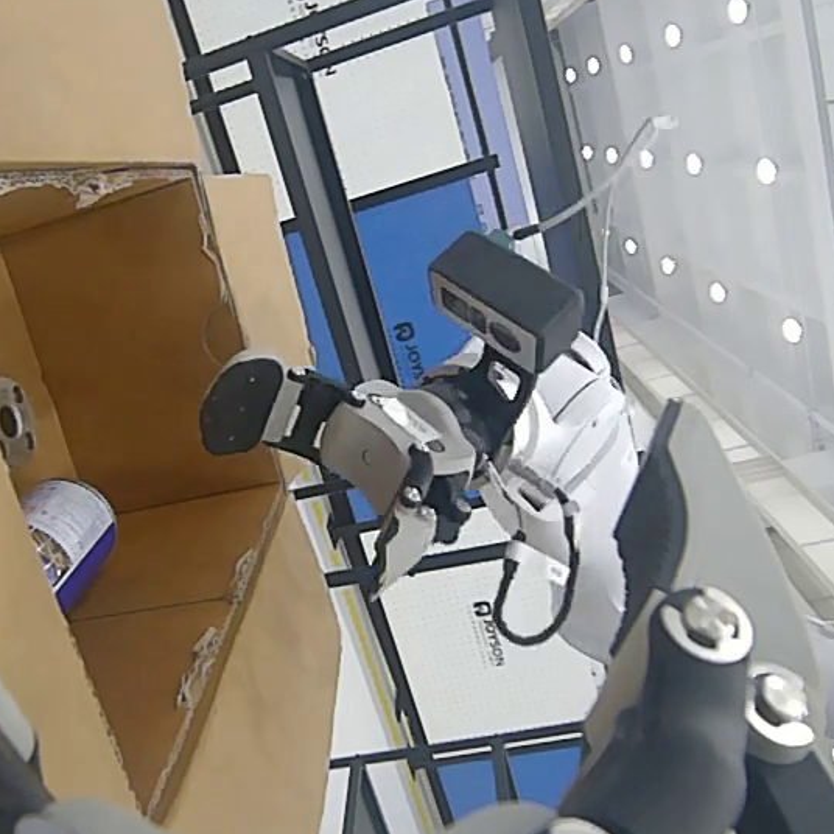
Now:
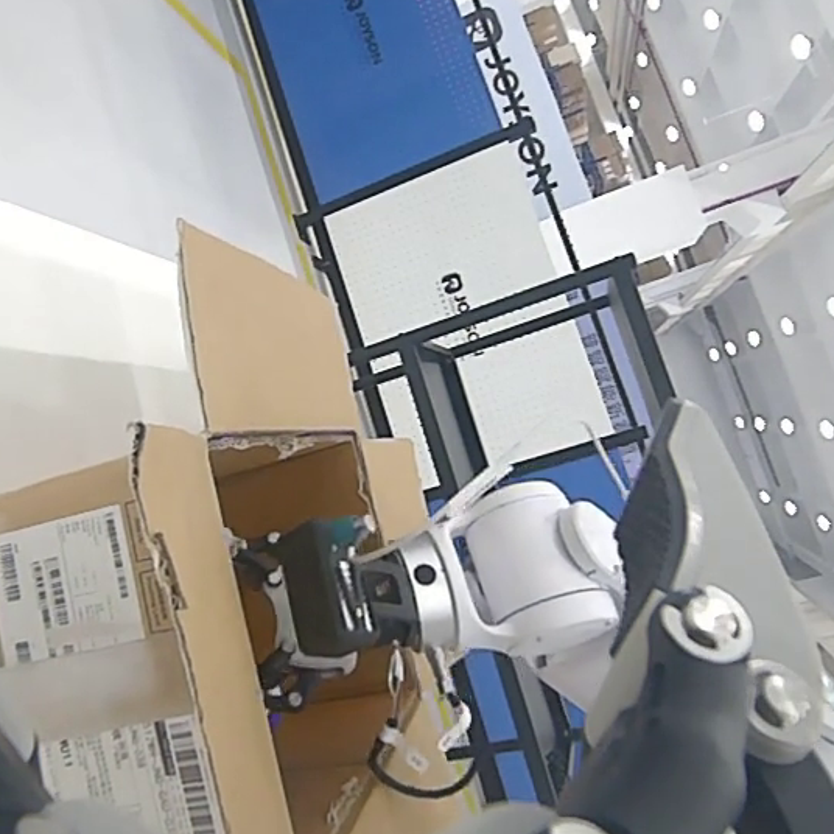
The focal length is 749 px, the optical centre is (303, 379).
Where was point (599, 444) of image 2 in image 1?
[452, 173]
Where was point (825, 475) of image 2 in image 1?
[638, 202]
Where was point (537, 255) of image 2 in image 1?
out of view
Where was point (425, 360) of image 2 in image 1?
[278, 72]
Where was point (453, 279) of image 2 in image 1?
out of view
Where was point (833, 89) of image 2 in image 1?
out of view
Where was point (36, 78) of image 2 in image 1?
out of view
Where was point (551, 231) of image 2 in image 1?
out of view
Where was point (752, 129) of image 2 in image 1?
out of view
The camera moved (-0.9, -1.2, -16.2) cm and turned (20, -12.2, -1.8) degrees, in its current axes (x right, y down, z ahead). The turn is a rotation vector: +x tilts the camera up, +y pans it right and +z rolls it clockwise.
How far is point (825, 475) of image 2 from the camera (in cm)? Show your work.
Same point in image 1: (638, 202)
Lens distortion: too large to triangulate
Depth ≈ 650.5 cm
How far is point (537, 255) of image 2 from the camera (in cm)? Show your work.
Same point in image 1: out of view, so can't triangulate
Depth ≈ 326.4 cm
